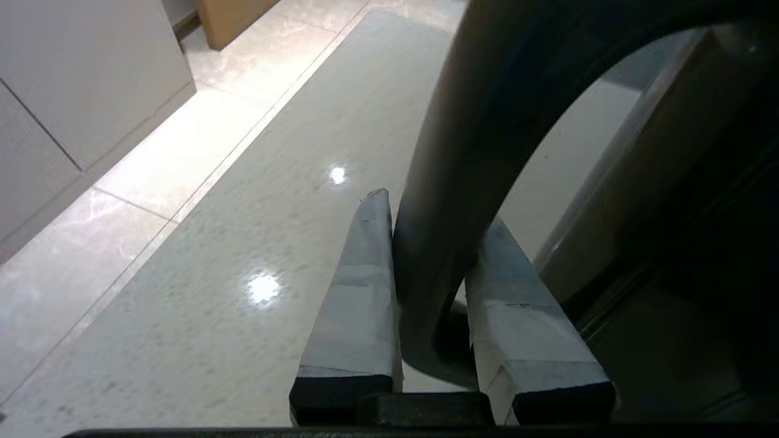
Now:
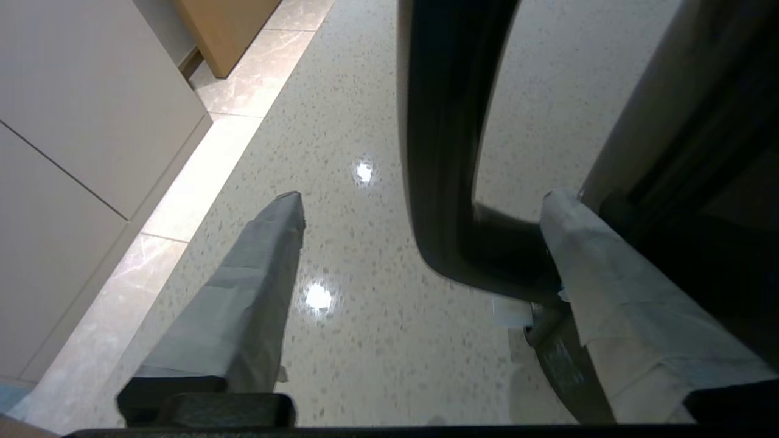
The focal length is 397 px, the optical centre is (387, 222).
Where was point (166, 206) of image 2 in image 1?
[127, 165]
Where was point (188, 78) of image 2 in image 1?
[181, 40]
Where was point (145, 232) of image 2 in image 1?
[97, 187]
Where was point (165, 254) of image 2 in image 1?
[116, 215]
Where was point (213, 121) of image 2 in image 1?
[196, 91]
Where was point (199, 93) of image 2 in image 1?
[188, 58]
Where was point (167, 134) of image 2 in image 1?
[145, 92]
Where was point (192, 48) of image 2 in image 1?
[191, 12]
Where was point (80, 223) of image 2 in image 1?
[28, 163]
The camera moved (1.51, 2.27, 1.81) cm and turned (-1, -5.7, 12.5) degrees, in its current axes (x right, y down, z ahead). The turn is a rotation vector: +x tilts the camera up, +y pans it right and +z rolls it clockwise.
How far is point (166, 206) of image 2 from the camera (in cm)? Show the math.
Same point in image 1: (127, 165)
Lens distortion: small
Corrected for the turn = (127, 165) rotated by (1, 5.7, -12.5) degrees = (173, 212)
Parallax in x = 173 - 166 = 7 px, too small to triangulate
Depth by eye ≈ 148.3 cm
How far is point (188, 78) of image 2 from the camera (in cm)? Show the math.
Same point in image 1: (181, 40)
Lens distortion: small
Corrected for the turn = (181, 40) rotated by (1, 5.7, -12.5) degrees = (194, 84)
Parallax in x = 194 - 188 = 6 px, too small to triangulate
Depth by eye ≈ 188.8 cm
